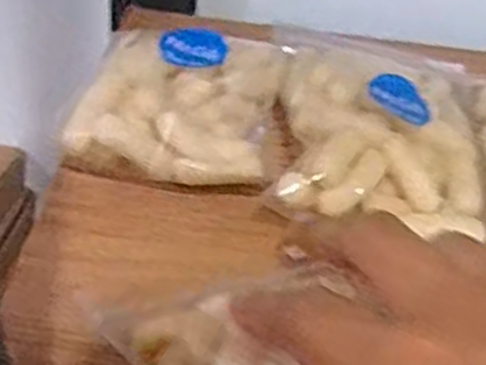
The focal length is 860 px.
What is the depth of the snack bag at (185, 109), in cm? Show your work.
Endpoints: (59, 139), (280, 139)
Actual size ~ 9.1 cm
Size in the image = 280 - 59 = 221 px
Depth = focal length * actual size / size in the image = 860 * 9.1 / 221 = 35.4 cm
